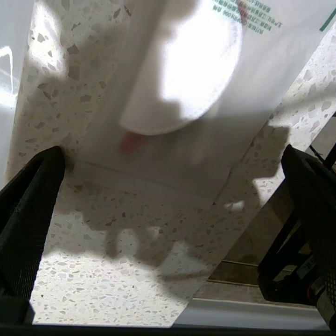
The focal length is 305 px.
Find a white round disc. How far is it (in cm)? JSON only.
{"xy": [185, 70], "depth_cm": 11.3}
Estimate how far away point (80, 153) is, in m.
0.129
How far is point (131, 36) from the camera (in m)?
0.105
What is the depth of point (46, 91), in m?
0.112
